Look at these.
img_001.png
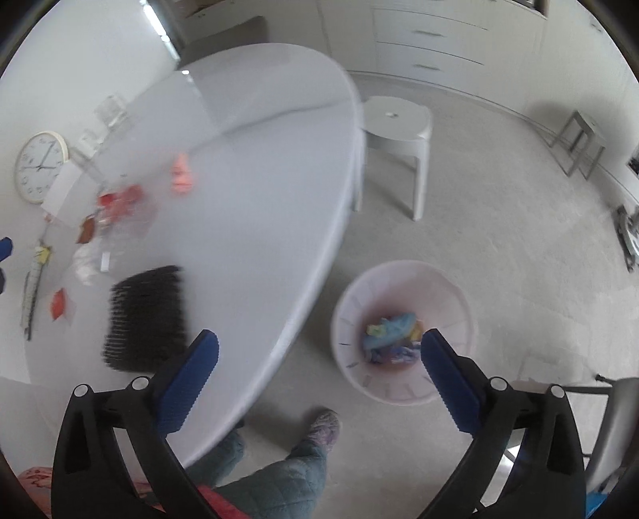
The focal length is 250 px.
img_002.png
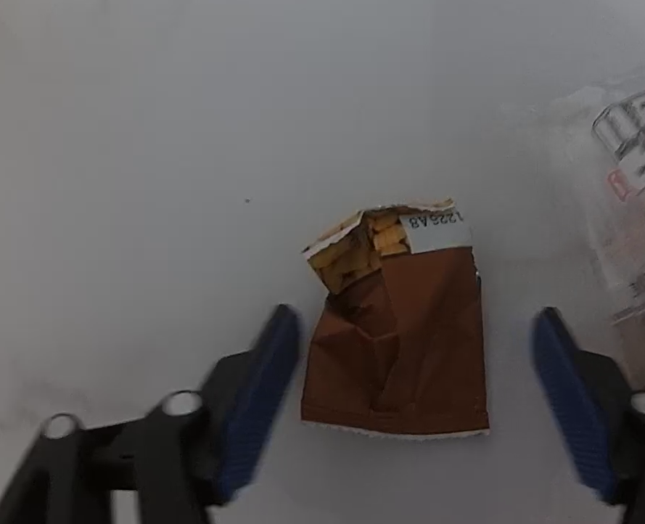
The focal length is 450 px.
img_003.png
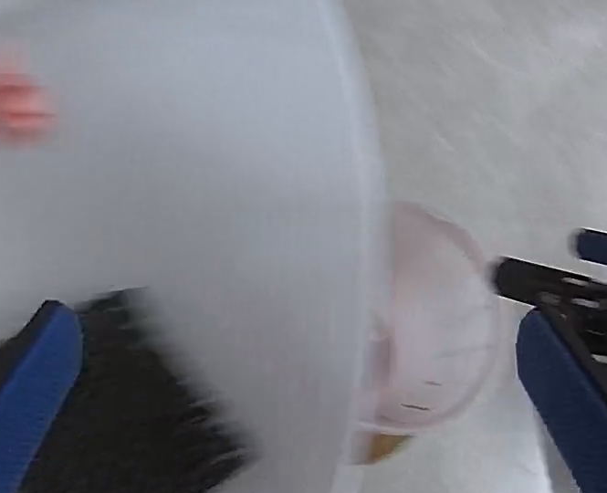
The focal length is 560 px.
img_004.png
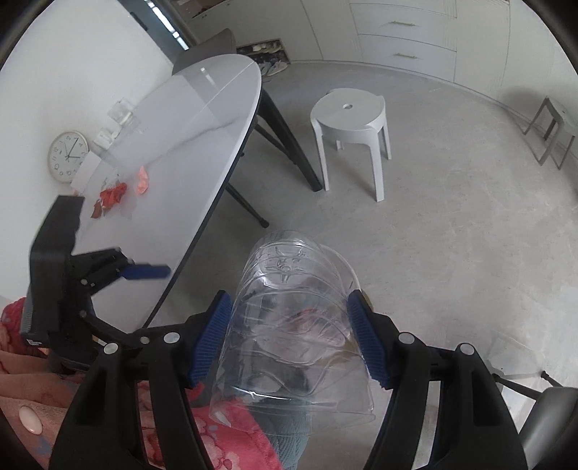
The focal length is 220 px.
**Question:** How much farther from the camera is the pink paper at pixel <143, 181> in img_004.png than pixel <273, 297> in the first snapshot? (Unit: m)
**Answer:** 0.171 metres

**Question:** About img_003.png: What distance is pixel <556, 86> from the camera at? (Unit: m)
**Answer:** around 1.485 metres

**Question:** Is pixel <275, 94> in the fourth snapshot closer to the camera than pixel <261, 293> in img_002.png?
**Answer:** nope

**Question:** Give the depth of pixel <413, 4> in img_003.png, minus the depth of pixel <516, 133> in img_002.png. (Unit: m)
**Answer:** 1.316 metres

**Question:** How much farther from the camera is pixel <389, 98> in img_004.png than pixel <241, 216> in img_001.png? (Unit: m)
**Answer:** 0.968 metres

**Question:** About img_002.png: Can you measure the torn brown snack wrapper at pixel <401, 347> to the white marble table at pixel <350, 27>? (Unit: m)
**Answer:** around 0.127 metres

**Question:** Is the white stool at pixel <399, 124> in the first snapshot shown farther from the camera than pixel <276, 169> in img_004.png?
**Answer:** nope

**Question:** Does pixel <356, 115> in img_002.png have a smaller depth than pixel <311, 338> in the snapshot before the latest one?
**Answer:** yep

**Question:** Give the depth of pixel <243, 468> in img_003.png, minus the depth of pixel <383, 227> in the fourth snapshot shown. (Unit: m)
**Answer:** -0.672 metres

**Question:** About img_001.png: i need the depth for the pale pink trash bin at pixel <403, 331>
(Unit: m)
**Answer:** around 0.563 metres

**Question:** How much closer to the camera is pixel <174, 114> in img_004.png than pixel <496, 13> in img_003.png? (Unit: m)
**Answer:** 1.030 metres

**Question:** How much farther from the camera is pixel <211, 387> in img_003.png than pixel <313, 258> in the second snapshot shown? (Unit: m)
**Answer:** 0.164 metres

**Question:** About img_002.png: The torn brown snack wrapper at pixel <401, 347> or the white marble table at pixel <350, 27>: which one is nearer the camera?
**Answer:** the torn brown snack wrapper

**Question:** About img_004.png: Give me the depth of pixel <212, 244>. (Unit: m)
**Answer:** around 1.218 metres

